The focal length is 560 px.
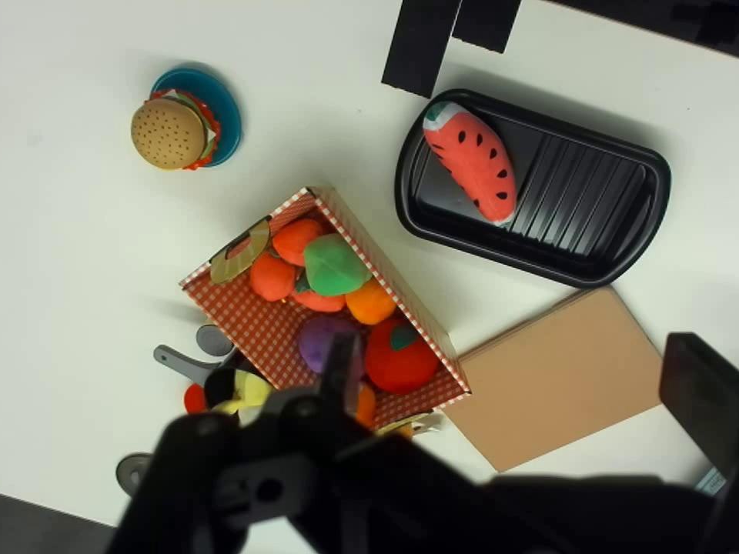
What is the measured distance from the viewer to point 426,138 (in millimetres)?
501

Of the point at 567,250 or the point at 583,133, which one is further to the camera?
the point at 567,250

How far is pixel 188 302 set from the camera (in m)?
0.707

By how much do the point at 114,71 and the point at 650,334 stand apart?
62.9 cm

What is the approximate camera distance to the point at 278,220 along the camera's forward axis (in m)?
0.545

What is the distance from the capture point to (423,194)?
581mm

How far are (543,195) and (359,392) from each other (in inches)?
11.18

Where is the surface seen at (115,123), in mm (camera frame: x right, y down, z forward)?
(-267, -162, 610)

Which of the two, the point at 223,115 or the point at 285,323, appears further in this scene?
the point at 285,323

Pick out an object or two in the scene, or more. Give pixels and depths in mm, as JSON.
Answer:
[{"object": "toy burger", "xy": [168, 133], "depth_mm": 536}, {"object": "tan flat board", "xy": [557, 378], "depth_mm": 649}]

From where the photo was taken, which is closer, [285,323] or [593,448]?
[285,323]

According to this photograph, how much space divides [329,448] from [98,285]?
700mm

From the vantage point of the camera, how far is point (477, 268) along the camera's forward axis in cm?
61.3

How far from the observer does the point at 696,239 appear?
1.815 ft

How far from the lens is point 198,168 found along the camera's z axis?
2.023 feet

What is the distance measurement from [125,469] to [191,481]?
89.4 cm

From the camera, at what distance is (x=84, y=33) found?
1.869 feet

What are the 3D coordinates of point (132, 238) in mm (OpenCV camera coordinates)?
(-277, -45, 676)
